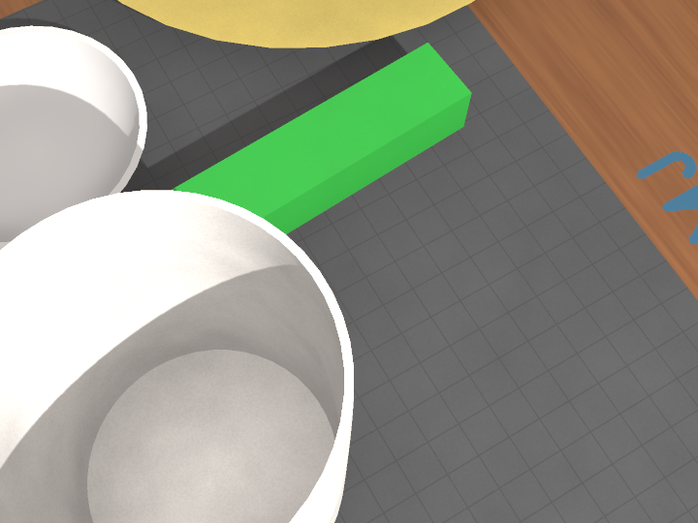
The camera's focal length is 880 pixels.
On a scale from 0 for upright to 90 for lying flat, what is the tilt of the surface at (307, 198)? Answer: 0 degrees
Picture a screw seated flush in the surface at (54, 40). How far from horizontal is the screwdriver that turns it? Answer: 30 degrees
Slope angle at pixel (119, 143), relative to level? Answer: 36 degrees
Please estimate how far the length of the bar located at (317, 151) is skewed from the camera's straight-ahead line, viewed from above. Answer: 55 degrees
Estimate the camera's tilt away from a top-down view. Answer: 23 degrees
